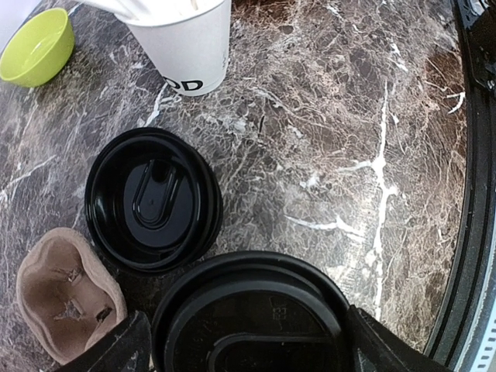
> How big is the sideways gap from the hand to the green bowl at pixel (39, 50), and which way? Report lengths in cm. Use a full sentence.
Compared with the fingertips, the green bowl at pixel (39, 50) sits off to the side by 27.6 centimeters to the left.
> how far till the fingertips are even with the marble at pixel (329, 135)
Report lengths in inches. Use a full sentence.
For the fingertips to be even with the marble at pixel (329, 135), the arm must advance 6.6 inches.
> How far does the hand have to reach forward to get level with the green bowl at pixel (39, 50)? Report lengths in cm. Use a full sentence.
Measured along the approach axis, the fingertips are short of the green bowl at pixel (39, 50) by 24.0 centimeters.
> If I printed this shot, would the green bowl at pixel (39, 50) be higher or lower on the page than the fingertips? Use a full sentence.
The green bowl at pixel (39, 50) is higher in the shot.
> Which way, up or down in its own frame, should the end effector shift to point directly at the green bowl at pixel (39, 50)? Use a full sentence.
To aim directly at the green bowl at pixel (39, 50), the end effector must shift, in its own frame, up.
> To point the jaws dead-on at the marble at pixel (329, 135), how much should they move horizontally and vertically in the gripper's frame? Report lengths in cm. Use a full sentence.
To center the marble at pixel (329, 135) on the tool axis, the gripper moves 7.7 centimeters to the right and 3.7 centimeters up.
